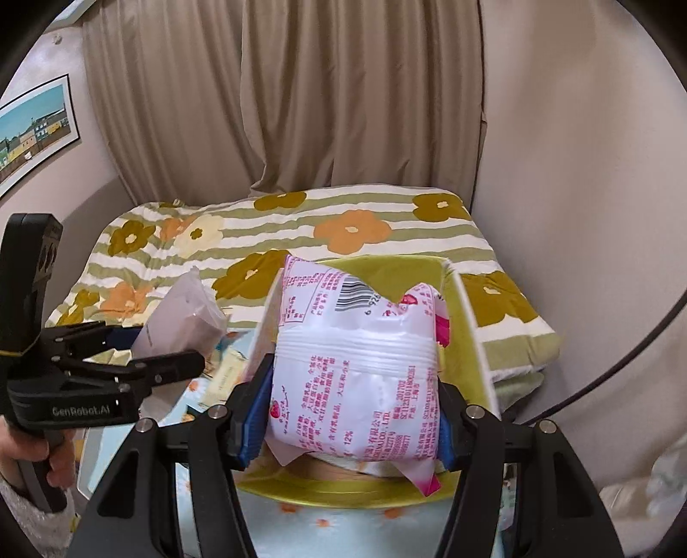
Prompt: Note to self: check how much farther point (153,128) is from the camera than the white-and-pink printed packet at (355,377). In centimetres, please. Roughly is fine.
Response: approximately 96 cm

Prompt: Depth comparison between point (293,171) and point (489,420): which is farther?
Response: point (293,171)

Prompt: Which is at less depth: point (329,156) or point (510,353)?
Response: point (510,353)

